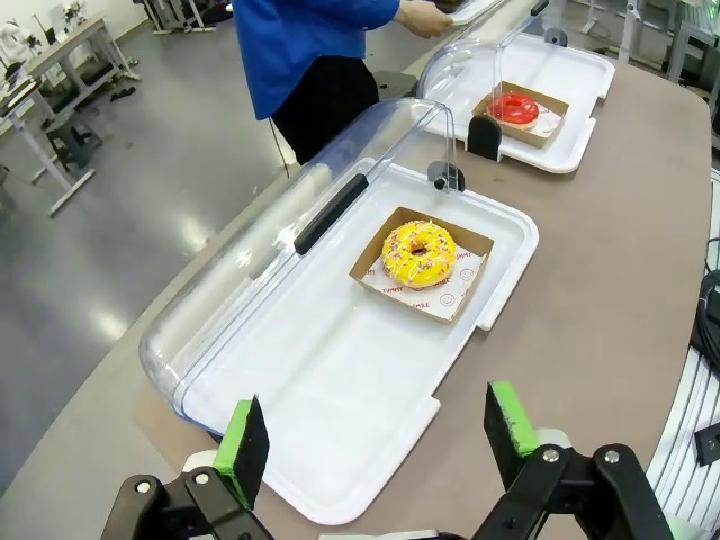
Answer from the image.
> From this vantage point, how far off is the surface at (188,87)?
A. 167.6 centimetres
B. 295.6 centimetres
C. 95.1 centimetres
B
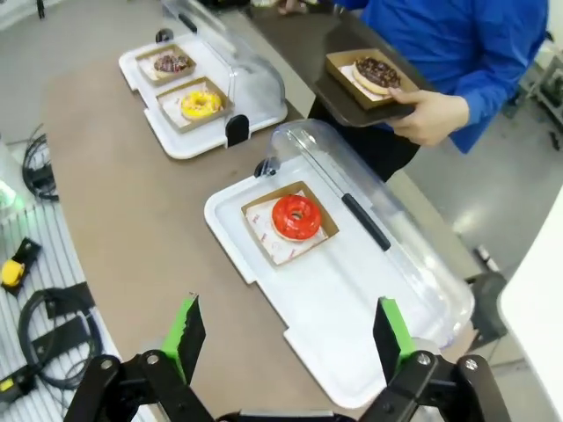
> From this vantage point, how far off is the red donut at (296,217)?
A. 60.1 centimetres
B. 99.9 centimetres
A
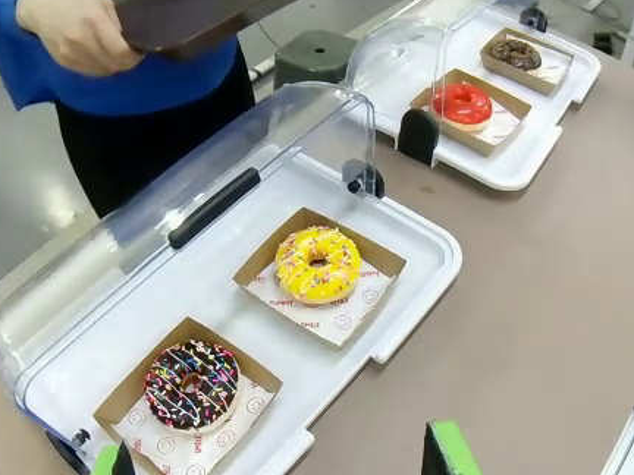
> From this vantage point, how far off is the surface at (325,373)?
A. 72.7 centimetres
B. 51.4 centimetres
B
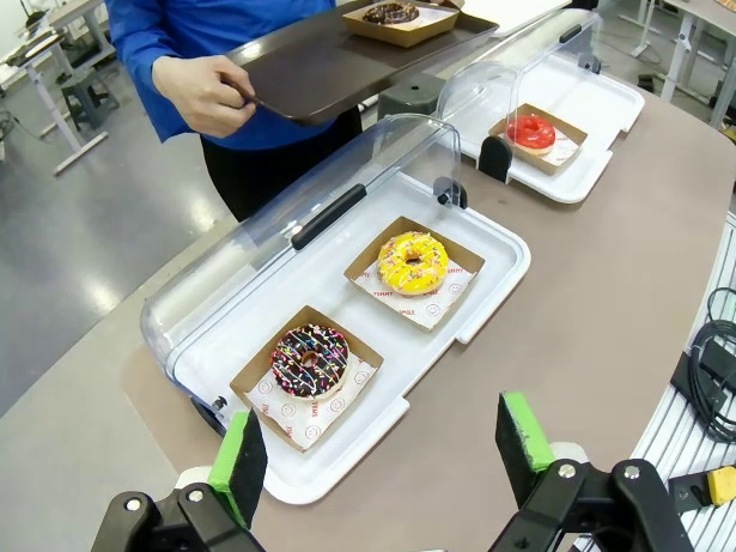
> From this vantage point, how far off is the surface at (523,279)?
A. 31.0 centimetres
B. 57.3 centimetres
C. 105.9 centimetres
B
